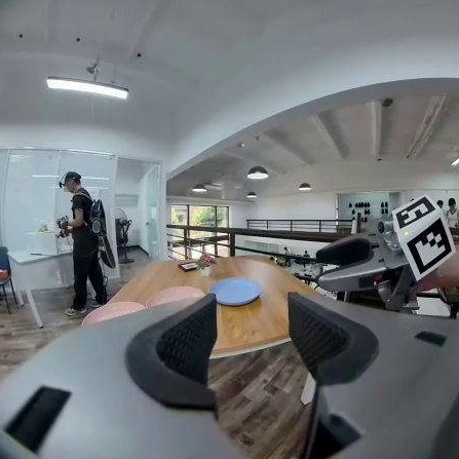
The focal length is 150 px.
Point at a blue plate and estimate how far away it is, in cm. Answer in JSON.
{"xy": [235, 291], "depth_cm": 71.5}
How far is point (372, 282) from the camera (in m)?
0.17
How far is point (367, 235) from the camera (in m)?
0.22
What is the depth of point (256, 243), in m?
6.75
